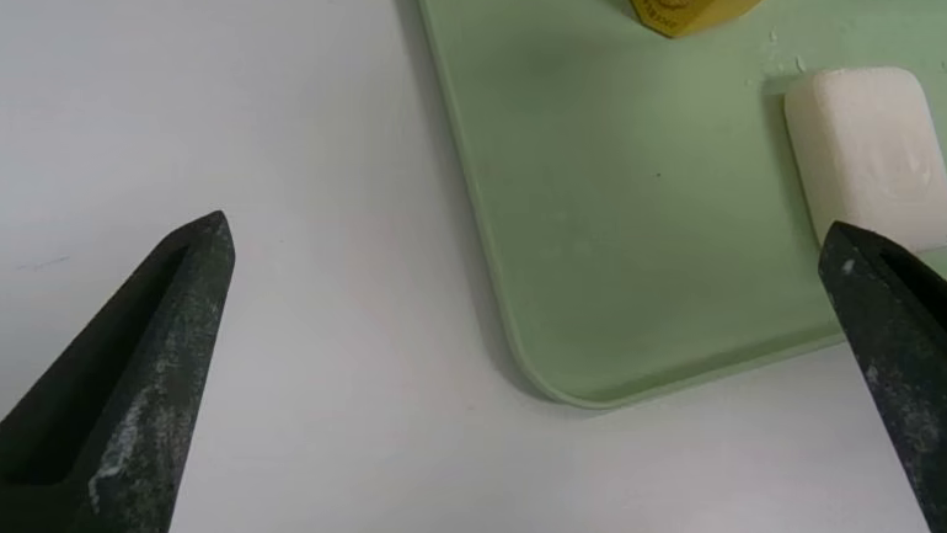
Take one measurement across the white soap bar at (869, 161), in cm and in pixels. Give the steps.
Physical span ≈ 6.4 cm
Opposite edges: (800, 179), (938, 144)
Span in pixels = √((938 − 800)² + (179 − 144)²) = 142 px
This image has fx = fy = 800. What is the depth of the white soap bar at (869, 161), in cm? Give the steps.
Distance = focal length × physical span / span in pixels = 800 × 6.4 / 142 = 36.1 cm
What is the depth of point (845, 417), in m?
0.34
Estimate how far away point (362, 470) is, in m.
0.28
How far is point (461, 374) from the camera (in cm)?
29.4
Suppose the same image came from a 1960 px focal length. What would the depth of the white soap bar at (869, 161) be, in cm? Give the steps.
Distance = focal length × physical span / span in pixels = 1960 × 6.4 / 142 = 88.3 cm
